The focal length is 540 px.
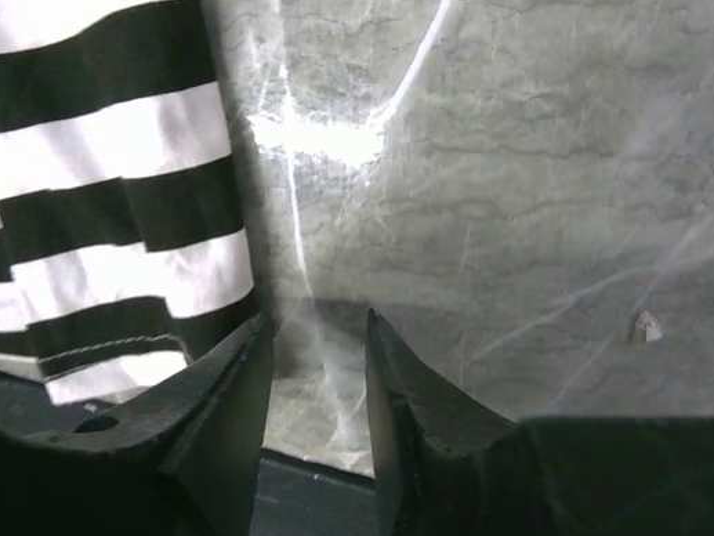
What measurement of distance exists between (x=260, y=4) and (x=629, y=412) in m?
0.139

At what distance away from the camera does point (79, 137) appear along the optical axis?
14.6 centimetres

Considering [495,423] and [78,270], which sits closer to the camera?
[495,423]

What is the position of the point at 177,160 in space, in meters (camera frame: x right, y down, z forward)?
(-0.046, -0.027, 0.136)

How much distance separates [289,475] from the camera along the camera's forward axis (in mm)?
191

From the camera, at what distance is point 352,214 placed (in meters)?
0.144

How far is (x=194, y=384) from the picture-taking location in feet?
0.309

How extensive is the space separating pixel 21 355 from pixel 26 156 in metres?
0.088

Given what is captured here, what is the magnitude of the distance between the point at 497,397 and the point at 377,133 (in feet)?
0.263

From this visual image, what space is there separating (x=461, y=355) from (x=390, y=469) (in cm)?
7.3

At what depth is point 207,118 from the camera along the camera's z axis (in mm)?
136

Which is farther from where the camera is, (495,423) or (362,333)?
(362,333)

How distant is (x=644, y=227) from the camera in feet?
0.408

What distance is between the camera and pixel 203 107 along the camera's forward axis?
135 mm

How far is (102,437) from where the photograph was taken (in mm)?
67

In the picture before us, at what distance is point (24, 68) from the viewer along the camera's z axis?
141mm

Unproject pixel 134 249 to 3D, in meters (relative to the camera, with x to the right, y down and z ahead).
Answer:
(-0.065, -0.005, 0.156)

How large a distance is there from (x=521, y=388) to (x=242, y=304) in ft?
0.265

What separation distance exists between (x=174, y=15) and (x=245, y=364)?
0.273 ft

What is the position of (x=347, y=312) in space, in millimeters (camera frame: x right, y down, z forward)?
(-3, 13, 157)

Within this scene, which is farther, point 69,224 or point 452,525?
point 69,224

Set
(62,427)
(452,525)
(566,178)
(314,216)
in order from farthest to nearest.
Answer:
(62,427) > (314,216) > (566,178) > (452,525)

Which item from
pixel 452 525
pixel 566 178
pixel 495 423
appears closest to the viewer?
pixel 452 525
